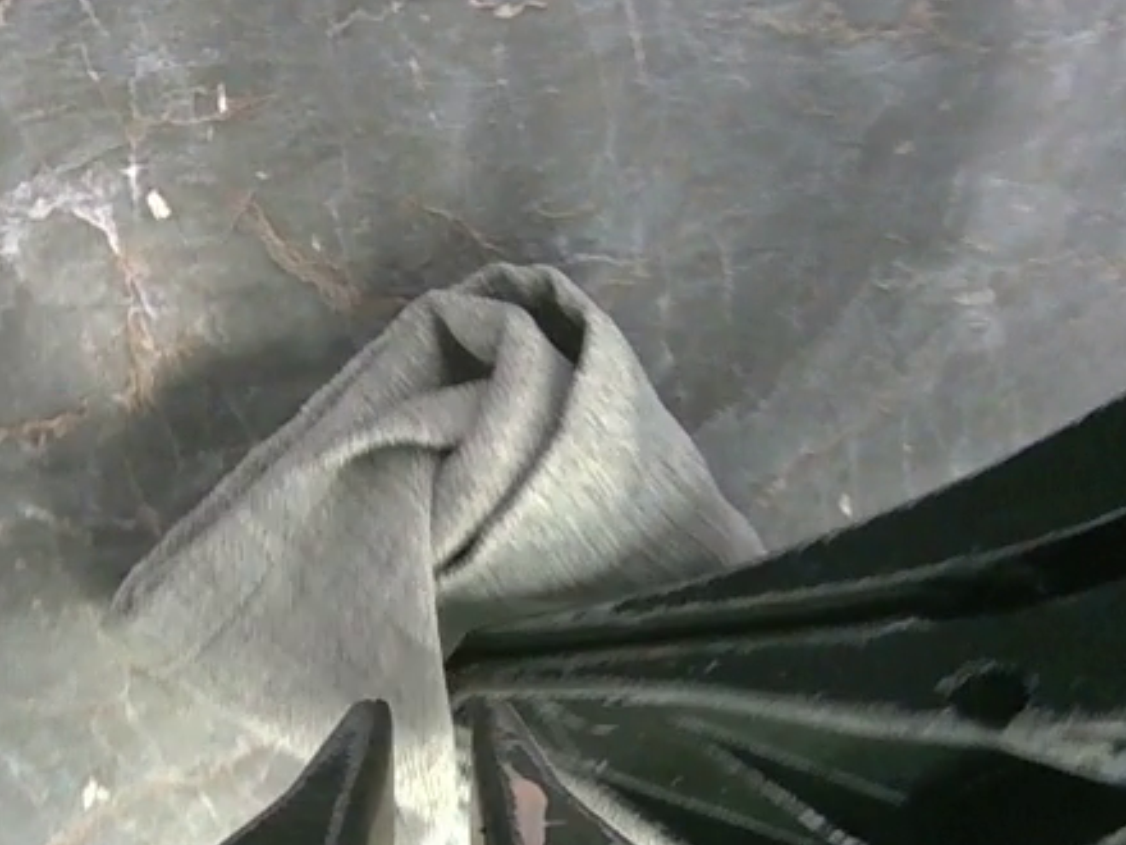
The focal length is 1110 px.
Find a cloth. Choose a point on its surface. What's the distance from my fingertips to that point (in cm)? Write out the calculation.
Where the fingertips would meet: at (427, 723), depth ≈ 14.9 cm
Cloth: at (482, 490), depth ≈ 15.5 cm
Forward = object depth - fingertip depth = 15.5 - 14.9 = 0.6 cm
Right of the fingertips ≈ 0.8 cm
Down from the fingertips ≈ -3.2 cm
Straight-line distance = √(forward² + right² + down²) = √(0.6² + 0.8² + (-3.2)²) = 3.4 cm
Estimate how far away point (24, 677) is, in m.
0.161
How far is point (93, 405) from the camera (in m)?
0.151
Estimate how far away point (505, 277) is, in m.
0.173
